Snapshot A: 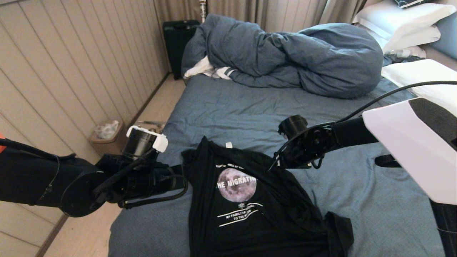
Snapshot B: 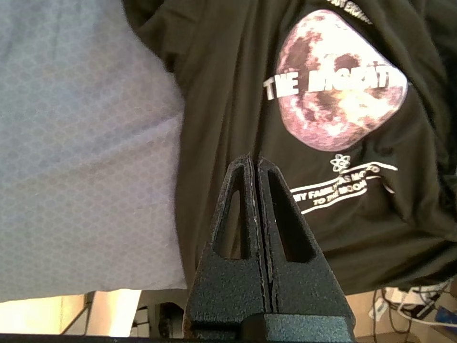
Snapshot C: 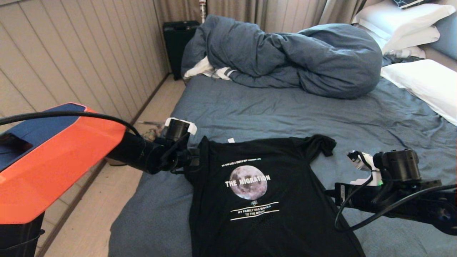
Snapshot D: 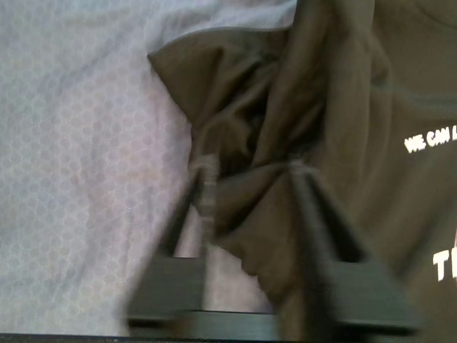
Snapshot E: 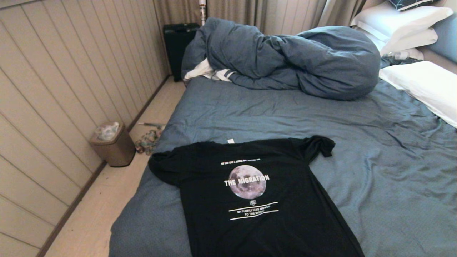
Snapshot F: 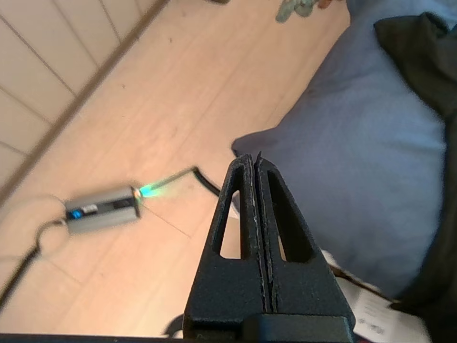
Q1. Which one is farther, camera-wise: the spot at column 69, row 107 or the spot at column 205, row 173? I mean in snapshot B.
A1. The spot at column 205, row 173.

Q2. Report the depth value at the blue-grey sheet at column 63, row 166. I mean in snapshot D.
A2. 0.183 meters.

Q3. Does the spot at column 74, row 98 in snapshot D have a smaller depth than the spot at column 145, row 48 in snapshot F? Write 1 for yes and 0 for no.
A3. 1

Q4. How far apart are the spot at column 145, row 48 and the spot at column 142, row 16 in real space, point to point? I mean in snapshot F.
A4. 0.114 meters.

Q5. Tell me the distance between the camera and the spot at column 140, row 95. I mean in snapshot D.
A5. 0.183 meters.

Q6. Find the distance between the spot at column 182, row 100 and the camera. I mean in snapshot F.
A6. 1.127 meters.

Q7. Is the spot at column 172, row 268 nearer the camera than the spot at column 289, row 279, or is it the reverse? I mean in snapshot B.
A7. The spot at column 289, row 279.

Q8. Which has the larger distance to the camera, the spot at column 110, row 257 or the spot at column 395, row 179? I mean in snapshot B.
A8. The spot at column 395, row 179.

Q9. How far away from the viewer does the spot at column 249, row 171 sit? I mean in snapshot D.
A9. 0.161 meters.

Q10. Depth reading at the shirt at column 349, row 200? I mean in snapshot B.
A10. 0.316 meters.

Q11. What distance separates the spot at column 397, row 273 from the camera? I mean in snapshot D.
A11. 0.191 meters.

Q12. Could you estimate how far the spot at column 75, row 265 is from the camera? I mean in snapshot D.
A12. 0.184 meters.

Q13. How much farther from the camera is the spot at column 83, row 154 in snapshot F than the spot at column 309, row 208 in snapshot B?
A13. 0.807 meters.

